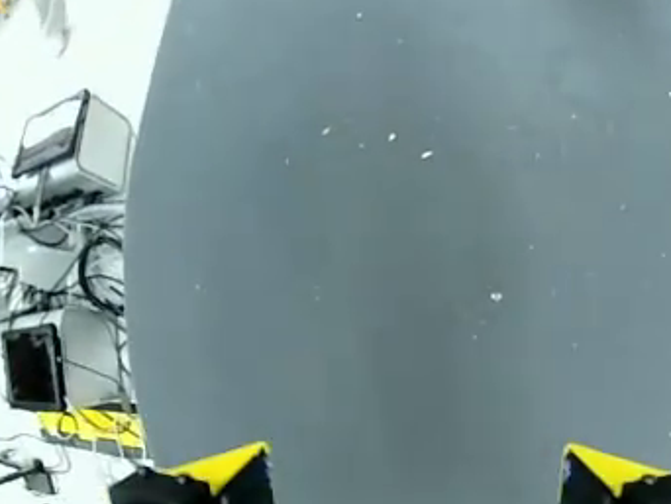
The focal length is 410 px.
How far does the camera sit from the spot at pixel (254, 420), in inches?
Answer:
around 9.4 inches
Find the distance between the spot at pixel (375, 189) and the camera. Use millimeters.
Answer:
around 248 millimeters
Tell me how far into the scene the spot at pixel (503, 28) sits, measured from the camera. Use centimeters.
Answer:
around 25.6 centimeters
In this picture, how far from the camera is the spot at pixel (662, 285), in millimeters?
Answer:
around 205 millimeters
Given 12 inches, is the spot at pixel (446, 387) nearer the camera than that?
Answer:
yes
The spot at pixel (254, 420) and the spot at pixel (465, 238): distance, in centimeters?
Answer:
around 17.1 centimeters
